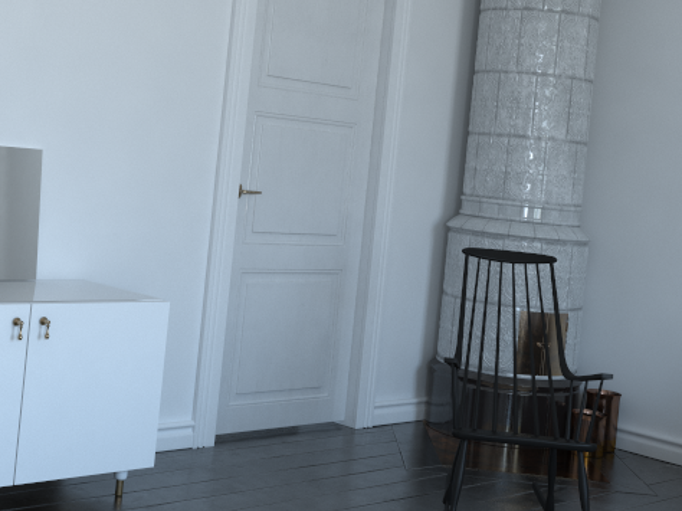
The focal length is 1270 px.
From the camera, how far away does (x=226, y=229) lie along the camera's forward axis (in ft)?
18.2

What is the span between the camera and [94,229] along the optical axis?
5.07 m

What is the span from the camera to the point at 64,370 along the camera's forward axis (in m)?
4.38

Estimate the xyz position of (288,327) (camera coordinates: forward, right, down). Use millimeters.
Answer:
(6021, -251, 334)

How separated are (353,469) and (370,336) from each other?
0.97 metres

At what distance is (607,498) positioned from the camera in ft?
18.1

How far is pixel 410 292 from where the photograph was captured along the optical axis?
6562 mm

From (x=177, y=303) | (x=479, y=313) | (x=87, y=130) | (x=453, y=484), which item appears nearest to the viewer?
(x=453, y=484)

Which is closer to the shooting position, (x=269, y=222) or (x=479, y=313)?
(x=269, y=222)

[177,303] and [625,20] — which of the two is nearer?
[177,303]

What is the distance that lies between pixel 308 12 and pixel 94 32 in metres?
1.26

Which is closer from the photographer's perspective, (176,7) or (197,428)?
(176,7)

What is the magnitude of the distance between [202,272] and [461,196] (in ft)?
5.42

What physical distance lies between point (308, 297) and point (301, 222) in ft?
1.21

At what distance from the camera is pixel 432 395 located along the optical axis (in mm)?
6556

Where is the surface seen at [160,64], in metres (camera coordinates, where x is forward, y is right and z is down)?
(5.20, -0.75, -0.80)

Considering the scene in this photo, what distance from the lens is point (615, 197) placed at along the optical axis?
21.6ft

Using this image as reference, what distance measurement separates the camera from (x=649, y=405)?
254 inches

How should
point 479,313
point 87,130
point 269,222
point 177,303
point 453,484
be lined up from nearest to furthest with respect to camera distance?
point 453,484 → point 87,130 → point 177,303 → point 269,222 → point 479,313

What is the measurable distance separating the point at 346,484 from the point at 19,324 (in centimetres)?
168

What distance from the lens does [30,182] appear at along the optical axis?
15.7 ft

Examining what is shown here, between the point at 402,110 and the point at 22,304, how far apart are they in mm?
2646

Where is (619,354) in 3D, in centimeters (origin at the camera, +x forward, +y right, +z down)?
(656, 140, 49)
